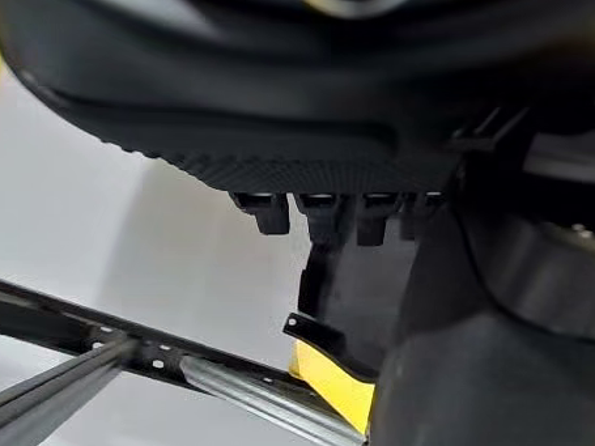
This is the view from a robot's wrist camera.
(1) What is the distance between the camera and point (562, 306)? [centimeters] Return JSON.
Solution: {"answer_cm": 5.0}
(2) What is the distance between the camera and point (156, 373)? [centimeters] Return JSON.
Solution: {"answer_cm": 60.4}
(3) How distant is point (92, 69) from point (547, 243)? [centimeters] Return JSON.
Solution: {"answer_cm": 6.5}
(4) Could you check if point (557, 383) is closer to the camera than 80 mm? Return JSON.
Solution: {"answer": true}
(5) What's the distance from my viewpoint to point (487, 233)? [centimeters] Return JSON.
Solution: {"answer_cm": 5.5}
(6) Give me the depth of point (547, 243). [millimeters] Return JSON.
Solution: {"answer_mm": 48}
